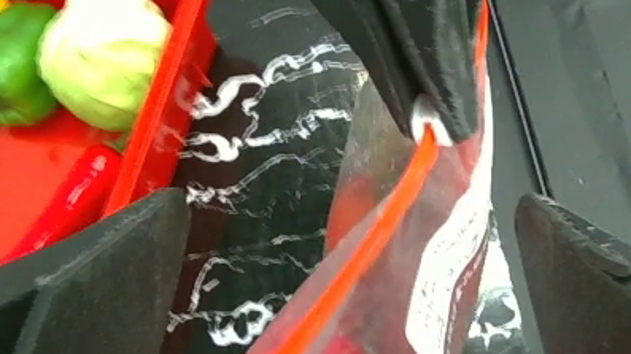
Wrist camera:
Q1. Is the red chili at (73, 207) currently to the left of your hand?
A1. yes

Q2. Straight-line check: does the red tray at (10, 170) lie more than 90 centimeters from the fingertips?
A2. no

